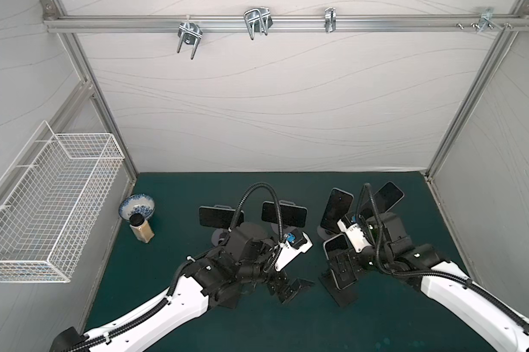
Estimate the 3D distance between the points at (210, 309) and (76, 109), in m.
0.693
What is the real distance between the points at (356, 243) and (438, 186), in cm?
73.2
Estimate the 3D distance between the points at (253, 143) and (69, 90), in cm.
57.9
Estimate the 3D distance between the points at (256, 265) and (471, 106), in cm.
90.2
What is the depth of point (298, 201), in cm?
100.0
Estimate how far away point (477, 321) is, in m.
0.487
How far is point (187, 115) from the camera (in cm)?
106.0
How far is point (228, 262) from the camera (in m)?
0.594
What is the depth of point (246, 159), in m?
1.225
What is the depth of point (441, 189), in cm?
124.1
